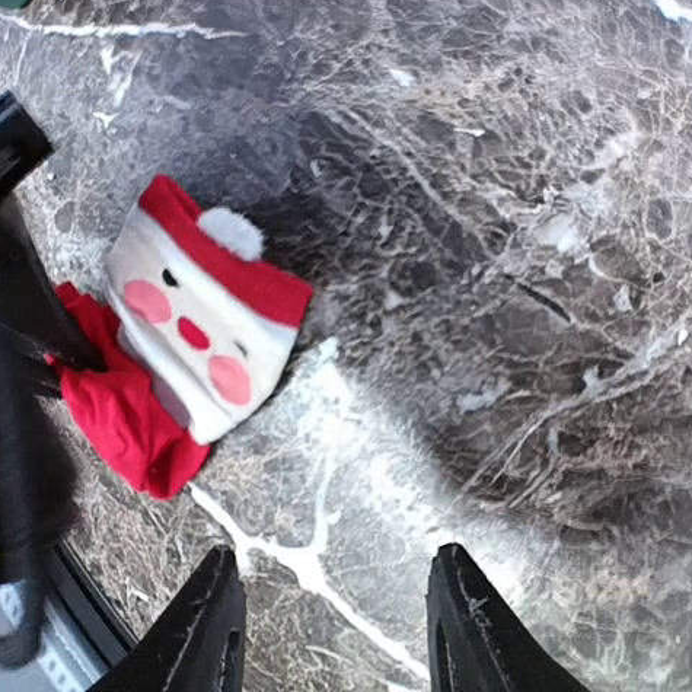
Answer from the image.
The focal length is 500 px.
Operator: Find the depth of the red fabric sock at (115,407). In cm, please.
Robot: ~16.0 cm
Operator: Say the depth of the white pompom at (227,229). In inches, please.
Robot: ~6.4 in
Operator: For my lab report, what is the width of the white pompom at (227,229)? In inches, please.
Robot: ~0.5 in
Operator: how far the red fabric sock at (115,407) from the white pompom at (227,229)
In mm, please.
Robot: ~72 mm
